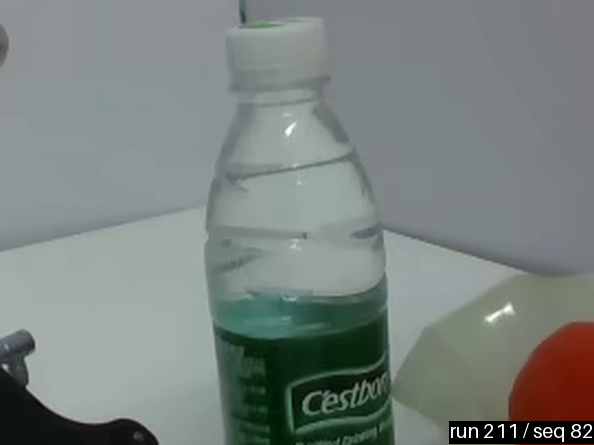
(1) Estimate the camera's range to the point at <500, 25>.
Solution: Maybe 29.1 inches.
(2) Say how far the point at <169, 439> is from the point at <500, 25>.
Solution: Roughly 12.3 inches.
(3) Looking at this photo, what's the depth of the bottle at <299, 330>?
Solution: That's 16.6 inches.
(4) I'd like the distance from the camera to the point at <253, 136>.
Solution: Somewhere near 16.9 inches.
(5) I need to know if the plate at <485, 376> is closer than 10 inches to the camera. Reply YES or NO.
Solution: NO
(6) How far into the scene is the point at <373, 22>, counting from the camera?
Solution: The camera is 32.7 inches from the point at <373, 22>.
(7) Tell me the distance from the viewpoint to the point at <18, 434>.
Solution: Close to 14.7 inches.
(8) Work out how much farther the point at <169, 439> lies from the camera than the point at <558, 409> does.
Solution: The point at <169, 439> is farther by 4.6 inches.
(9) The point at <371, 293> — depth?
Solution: Roughly 17.1 inches.
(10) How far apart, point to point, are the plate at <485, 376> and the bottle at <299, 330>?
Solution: Straight line: 4.2 inches.
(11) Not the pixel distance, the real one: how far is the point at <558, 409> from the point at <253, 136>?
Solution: I'd say 5.3 inches.
